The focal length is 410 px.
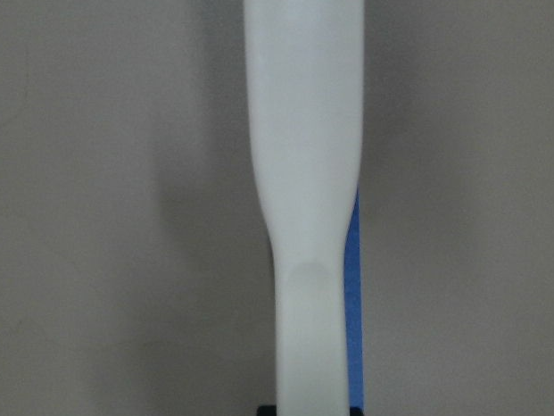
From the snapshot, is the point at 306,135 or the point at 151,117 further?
the point at 151,117

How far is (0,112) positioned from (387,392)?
0.261 m

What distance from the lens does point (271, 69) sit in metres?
0.122

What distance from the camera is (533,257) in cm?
22.2

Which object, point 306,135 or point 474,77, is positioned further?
point 474,77

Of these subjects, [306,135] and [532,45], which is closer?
[306,135]

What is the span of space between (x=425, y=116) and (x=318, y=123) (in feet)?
0.380

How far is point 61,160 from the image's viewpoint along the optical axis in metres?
0.221

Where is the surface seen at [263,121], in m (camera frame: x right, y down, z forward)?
(-0.004, -0.026, 0.125)

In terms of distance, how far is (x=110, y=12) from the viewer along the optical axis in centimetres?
21.1

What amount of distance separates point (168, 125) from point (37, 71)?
0.074 m

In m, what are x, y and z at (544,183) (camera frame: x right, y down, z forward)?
(0.141, -0.013, 0.217)

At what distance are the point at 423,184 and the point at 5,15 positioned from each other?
235mm

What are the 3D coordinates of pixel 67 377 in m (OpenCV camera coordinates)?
(-0.120, 0.097, 0.235)

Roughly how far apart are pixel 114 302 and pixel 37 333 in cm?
4.9

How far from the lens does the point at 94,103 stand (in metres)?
0.217

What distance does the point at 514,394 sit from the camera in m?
0.231

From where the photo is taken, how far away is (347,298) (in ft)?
0.743

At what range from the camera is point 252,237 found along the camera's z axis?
0.223m

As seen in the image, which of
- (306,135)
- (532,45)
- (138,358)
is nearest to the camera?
(306,135)

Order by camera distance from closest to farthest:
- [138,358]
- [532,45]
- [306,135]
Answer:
[306,135]
[532,45]
[138,358]

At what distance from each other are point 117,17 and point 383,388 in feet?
0.806

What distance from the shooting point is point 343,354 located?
0.421 feet
